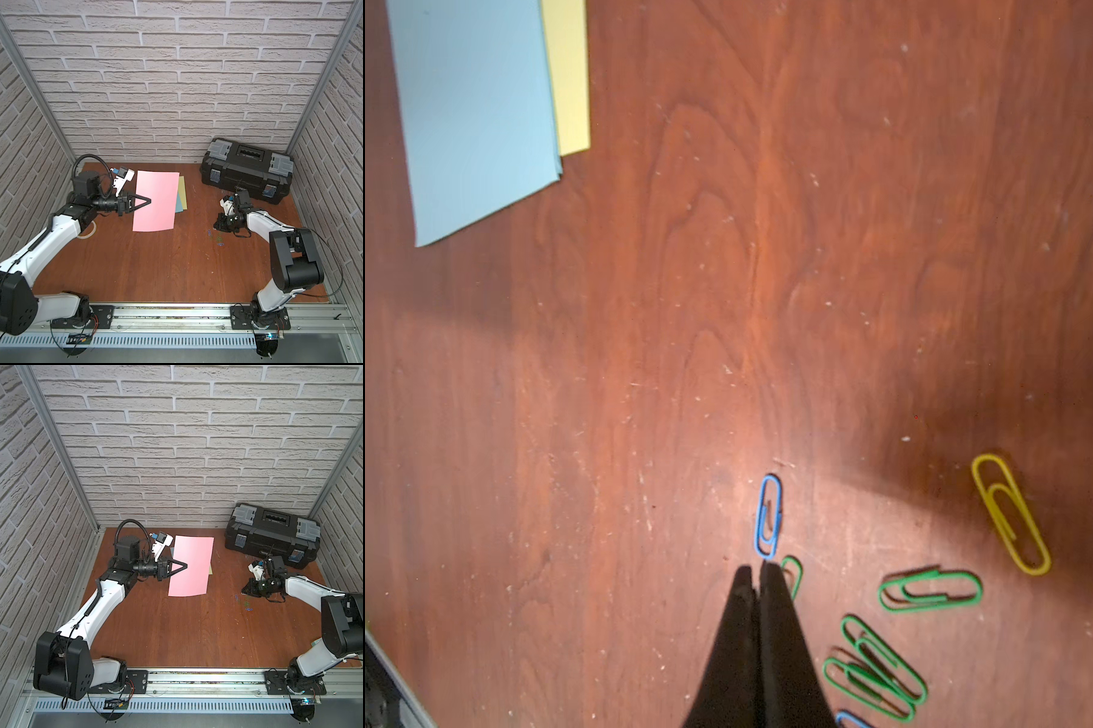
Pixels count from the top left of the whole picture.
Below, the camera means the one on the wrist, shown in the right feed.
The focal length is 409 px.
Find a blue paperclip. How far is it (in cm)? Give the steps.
Position in the image: (768, 517)
Endpoints: (763, 557), (775, 475)
Size in pixels = √((775 - 763)² + (557 - 475)²) = 83 px
Physical size ≈ 2.8 cm
Distance from the camera = focal length × physical size / size in pixels = 409 × 2.8 / 83 = 13.8 cm
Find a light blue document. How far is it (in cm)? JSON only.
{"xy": [476, 113], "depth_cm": 20.5}
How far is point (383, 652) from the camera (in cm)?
37.7
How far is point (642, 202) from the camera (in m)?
0.153
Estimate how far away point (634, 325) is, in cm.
16.3
